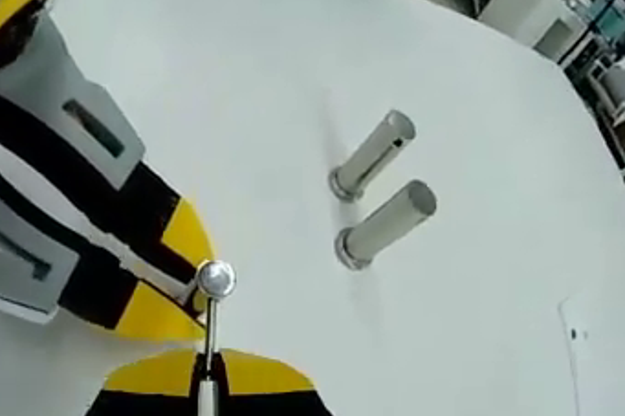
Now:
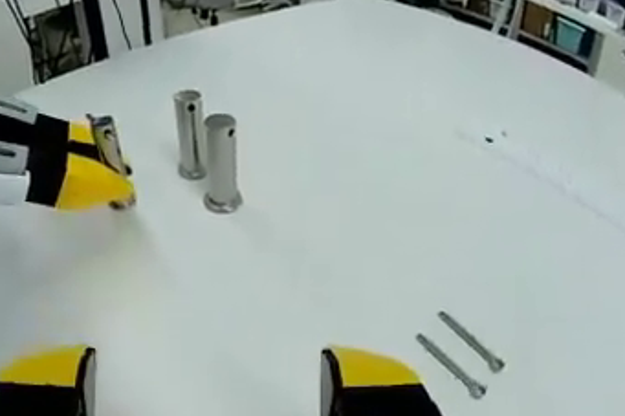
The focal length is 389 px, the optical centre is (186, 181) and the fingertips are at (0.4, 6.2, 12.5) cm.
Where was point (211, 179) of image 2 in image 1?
[362, 224]
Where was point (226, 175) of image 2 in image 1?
[382, 238]
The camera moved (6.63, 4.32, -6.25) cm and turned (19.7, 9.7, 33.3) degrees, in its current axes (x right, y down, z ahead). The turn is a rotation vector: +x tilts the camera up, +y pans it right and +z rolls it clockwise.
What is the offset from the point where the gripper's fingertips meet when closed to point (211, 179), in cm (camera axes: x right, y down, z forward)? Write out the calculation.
Same point in image 1: (362, 224)
Lens distortion: too large to triangulate
Estimated depth: about 25.4 cm
Right of the camera = (x - centre x) * depth / focal length = (211 - 186) * 25.4 / 389 = 1.6 cm
Down from the camera = (y - centre y) * depth / focal length = (179 - 181) * 25.4 / 389 = -0.1 cm
Offset = (right, down, depth) - fingertips = (1.6, -0.1, 25.4) - (0.4, 6.2, 12.5) = (1.2, -6.3, 12.9) cm
If I closed now, would that point be between the fingertips? no
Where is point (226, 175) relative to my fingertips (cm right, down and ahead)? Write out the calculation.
Same point in image 1: (382, 238)
Lens distortion: too large to triangulate
Estimated depth: about 24.9 cm
Right of the camera = (x - centre x) * depth / focal length = (226 - 186) * 24.9 / 389 = 2.6 cm
Down from the camera = (y - centre y) * depth / focal length = (175 - 181) * 24.9 / 389 = -0.4 cm
Offset = (right, down, depth) - fingertips = (2.6, -0.4, 24.9) - (0.4, 6.2, 12.5) = (2.2, -6.6, 12.4) cm
If I closed now, would that point be between the fingertips? no
